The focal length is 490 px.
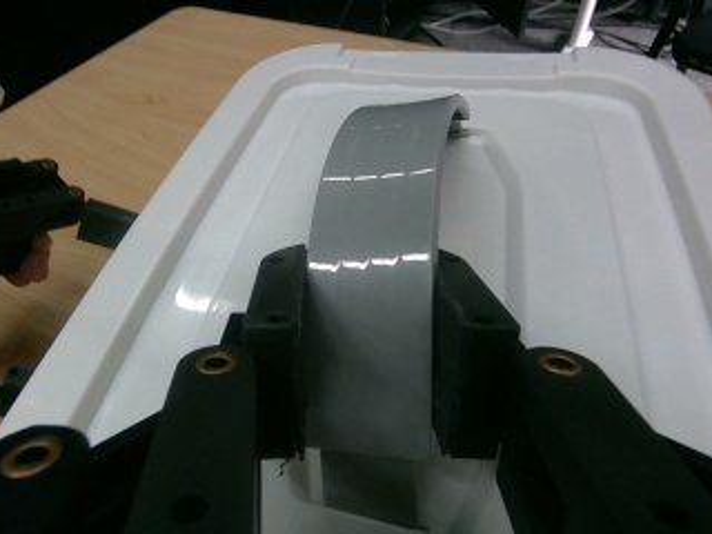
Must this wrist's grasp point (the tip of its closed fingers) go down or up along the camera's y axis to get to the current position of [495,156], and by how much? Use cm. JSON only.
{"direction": "up", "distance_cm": 4.6}

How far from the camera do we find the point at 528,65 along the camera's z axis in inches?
7.95

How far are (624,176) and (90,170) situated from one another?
0.40 m

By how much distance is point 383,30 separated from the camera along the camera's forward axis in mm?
1617

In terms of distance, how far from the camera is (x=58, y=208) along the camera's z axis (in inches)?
8.69

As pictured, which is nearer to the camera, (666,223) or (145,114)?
(666,223)

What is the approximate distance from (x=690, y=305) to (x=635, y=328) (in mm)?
14

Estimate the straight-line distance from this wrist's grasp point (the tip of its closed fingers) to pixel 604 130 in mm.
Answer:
127

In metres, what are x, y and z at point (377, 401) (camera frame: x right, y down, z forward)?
(0.004, 0.025, 0.091)

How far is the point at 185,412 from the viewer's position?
59 mm

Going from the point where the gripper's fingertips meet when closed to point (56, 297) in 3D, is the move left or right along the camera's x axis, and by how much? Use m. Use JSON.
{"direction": "left", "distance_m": 0.198}

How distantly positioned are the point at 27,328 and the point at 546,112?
0.31 m

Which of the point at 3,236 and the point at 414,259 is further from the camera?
the point at 3,236

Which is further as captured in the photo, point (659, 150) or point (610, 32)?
point (610, 32)

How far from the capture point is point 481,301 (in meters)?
0.08

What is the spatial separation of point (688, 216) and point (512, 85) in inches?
3.54

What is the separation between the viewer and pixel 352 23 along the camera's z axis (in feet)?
4.92

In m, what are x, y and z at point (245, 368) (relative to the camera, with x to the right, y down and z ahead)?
(-0.016, 0.015, 0.068)

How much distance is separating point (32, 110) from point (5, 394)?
1.422 feet

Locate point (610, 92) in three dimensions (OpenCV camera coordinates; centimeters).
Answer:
(9.5, -6.6, 19.1)

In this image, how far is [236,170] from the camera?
0.594 feet

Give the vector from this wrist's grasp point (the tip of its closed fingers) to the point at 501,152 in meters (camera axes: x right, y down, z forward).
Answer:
(0.053, -0.047, 0.066)

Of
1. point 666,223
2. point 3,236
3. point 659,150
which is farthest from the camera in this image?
point 3,236

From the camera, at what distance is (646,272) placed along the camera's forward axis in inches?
5.10

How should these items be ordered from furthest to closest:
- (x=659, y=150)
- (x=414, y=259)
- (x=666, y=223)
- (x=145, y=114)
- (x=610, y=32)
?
(x=610, y=32) > (x=145, y=114) > (x=659, y=150) > (x=666, y=223) > (x=414, y=259)

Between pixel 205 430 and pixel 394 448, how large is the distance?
0.149 feet

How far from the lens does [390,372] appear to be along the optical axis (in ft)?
0.30
